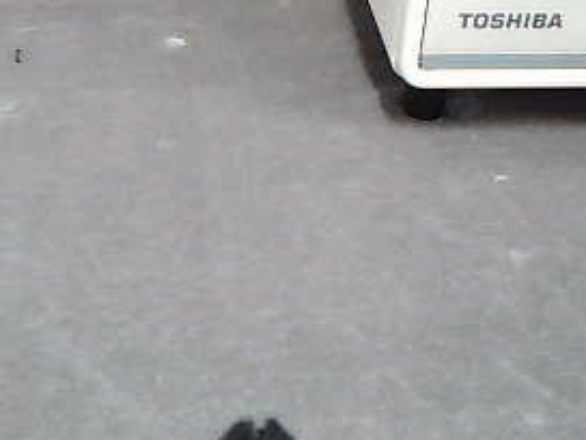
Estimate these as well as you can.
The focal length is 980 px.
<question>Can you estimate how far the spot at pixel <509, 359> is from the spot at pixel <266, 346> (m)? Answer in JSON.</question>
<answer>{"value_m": 0.075}</answer>
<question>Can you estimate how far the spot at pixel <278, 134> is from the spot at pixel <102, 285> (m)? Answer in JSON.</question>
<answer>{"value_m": 0.120}</answer>
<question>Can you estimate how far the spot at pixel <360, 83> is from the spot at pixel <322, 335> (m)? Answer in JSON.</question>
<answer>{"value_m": 0.178}</answer>
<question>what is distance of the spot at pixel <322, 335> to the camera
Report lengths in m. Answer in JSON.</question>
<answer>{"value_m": 0.308}</answer>
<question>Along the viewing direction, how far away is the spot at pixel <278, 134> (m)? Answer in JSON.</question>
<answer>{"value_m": 0.411}</answer>
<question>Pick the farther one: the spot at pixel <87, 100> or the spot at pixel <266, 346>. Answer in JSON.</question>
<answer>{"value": "spot at pixel <87, 100>"}</answer>
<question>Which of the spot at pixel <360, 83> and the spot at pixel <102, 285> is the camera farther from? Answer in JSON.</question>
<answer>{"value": "spot at pixel <360, 83>"}</answer>
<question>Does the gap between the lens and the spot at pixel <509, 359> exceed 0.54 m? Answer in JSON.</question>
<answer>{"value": false}</answer>
